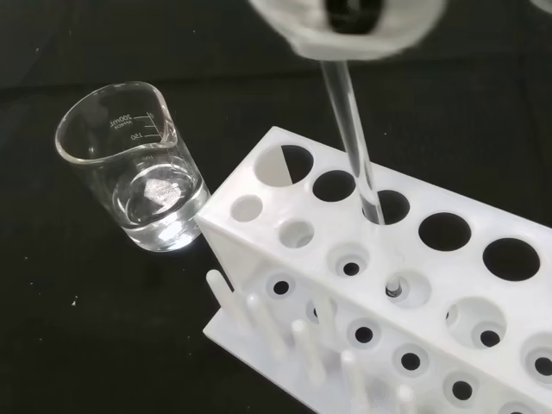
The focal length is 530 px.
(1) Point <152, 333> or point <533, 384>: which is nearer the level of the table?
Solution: Point <152, 333>
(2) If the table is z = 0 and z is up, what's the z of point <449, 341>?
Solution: 8.7 centimetres
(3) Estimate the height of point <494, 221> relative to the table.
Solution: 9.0 centimetres
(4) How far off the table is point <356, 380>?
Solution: 5.3 centimetres
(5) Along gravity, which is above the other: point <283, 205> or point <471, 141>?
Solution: Point <283, 205>
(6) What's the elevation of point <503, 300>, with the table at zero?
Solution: 8.8 centimetres
